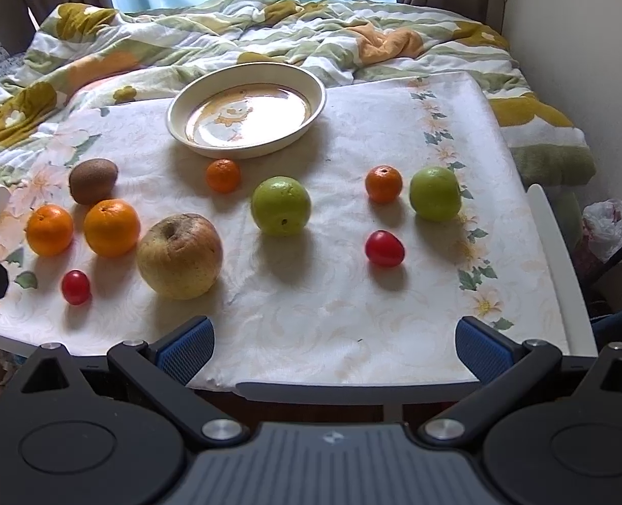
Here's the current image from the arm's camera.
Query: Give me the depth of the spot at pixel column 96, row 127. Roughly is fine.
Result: 48 centimeters.
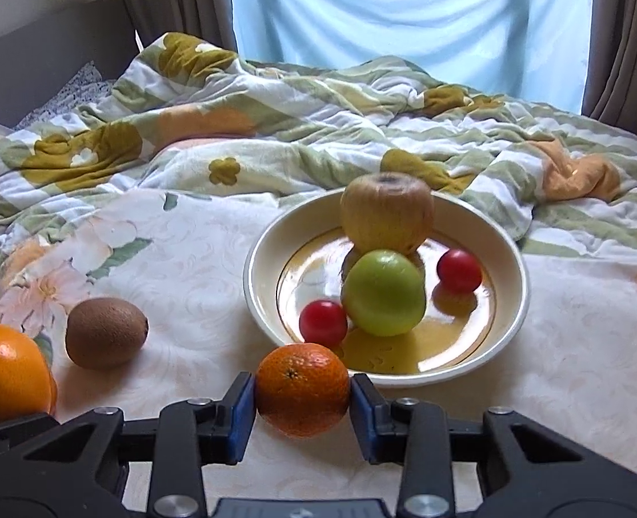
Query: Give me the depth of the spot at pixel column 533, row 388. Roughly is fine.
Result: 24 centimeters.
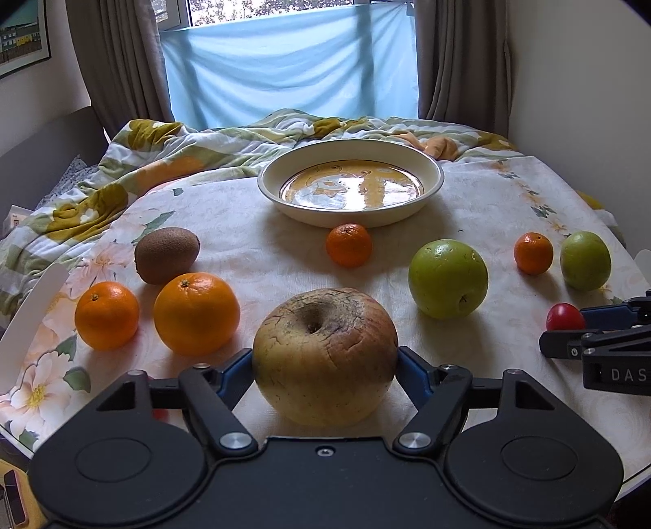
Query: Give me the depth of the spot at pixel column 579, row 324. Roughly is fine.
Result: 15 centimeters.
